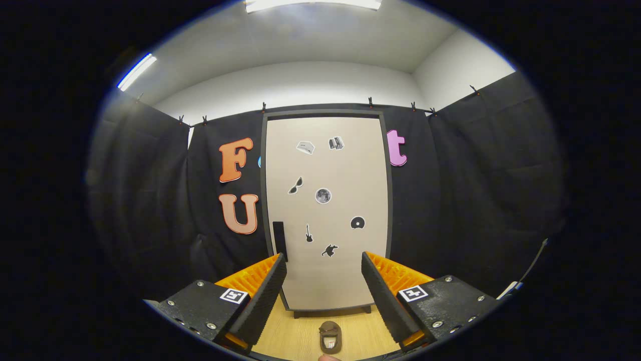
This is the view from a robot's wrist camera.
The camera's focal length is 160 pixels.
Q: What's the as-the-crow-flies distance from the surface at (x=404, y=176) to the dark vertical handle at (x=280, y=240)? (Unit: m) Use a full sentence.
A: The surface at (x=404, y=176) and the dark vertical handle at (x=280, y=240) sit about 1.061 m from each other.
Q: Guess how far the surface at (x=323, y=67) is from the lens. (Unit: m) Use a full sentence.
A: Along the camera's viewing axis, the surface at (x=323, y=67) is 1.240 m out.
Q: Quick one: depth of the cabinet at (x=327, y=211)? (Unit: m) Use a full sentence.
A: Measured from the camera, the cabinet at (x=327, y=211) is 0.439 m away.
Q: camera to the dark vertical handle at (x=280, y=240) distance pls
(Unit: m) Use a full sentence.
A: The depth at the dark vertical handle at (x=280, y=240) is 0.417 m.
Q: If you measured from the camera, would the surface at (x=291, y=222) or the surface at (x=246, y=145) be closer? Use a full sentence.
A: Of the two, the surface at (x=291, y=222) and the surface at (x=246, y=145), the one nearest the camera is the surface at (x=291, y=222).
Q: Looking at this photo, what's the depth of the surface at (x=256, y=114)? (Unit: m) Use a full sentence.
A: The z-distance from the camera to the surface at (x=256, y=114) is 1.058 m.
